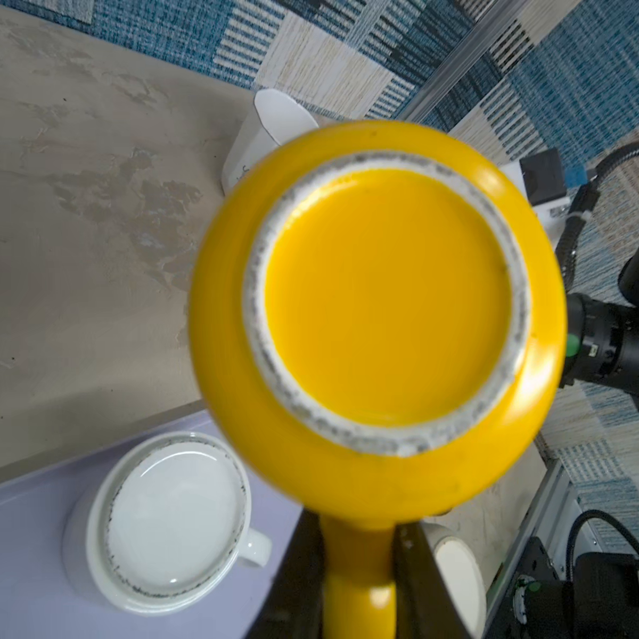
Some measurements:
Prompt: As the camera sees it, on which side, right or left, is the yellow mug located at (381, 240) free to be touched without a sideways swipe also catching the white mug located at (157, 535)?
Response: Right.

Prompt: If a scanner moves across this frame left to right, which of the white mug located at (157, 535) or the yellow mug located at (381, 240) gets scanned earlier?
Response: The white mug.

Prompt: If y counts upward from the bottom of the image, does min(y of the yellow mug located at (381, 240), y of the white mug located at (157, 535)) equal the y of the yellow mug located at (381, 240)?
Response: No.

